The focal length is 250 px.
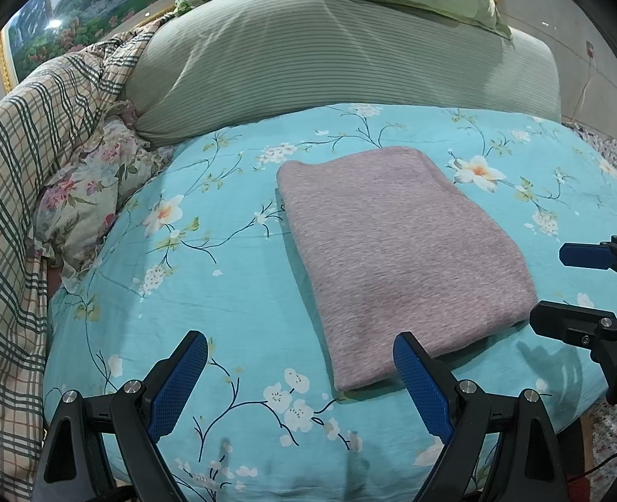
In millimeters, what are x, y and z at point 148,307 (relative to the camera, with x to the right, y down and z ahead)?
(-205, 71, 273)

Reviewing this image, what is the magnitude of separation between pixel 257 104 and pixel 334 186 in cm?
35.9

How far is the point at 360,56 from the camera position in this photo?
17.06 inches

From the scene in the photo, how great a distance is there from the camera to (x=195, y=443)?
15.9 cm

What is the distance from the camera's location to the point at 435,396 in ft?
0.221

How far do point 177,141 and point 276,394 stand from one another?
63.7 cm

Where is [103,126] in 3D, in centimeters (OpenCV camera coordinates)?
(-48.3, -30.8, 40.0)

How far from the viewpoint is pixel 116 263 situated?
13.50 inches

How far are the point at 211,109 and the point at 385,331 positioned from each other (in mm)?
593

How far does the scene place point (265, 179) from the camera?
40.8 cm

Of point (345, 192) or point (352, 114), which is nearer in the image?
point (345, 192)

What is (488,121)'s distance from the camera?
432 mm

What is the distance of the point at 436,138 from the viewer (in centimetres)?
42.6

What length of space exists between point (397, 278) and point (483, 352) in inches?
4.48

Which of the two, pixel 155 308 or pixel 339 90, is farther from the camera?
pixel 339 90

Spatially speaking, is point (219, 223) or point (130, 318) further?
point (219, 223)

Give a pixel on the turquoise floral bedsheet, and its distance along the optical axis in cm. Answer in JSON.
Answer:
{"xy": [222, 299], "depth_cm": 26.7}

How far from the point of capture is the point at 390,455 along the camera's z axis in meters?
0.138

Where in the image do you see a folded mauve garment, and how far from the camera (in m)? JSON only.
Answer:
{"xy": [403, 258], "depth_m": 0.210}
